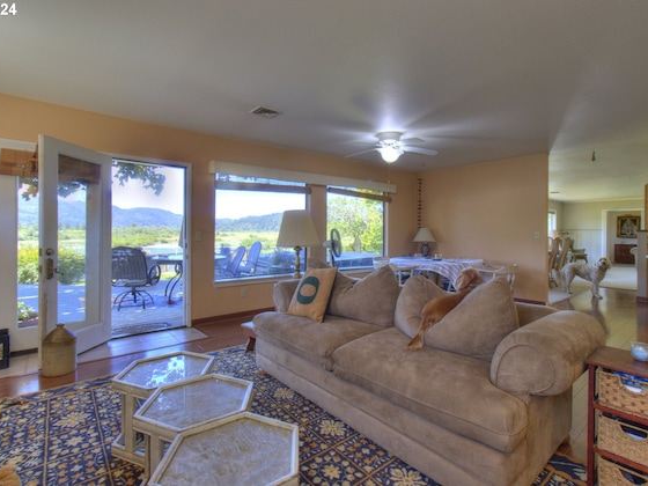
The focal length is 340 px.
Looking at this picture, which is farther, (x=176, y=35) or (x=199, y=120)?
(x=199, y=120)

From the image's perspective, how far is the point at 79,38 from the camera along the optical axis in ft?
7.42

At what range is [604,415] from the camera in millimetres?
1470

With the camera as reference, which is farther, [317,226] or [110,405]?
[317,226]

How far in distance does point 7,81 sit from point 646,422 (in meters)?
4.73

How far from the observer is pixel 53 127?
3.47 meters

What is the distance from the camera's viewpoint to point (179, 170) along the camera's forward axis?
14.5ft

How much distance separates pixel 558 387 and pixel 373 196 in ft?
16.7

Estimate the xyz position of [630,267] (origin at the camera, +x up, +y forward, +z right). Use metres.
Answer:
(-0.81, 10.89, 9.97)

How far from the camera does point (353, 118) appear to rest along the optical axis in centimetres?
369

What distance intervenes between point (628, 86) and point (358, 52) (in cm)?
230

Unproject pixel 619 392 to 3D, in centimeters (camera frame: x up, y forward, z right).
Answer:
(-63, 141, 125)

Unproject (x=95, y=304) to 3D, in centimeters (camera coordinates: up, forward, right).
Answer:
(-64, 364, -236)

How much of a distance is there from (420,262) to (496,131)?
6.33ft

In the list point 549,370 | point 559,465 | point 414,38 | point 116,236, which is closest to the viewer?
point 549,370

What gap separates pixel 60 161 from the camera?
317 cm

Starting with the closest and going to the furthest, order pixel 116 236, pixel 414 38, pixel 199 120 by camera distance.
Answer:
1. pixel 414 38
2. pixel 199 120
3. pixel 116 236

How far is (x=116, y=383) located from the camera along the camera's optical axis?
1.79 m

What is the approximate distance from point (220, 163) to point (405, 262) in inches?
112

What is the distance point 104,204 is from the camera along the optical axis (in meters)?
3.69

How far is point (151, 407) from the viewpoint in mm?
1575

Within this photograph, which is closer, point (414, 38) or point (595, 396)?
point (595, 396)

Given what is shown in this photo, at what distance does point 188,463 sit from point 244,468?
20cm
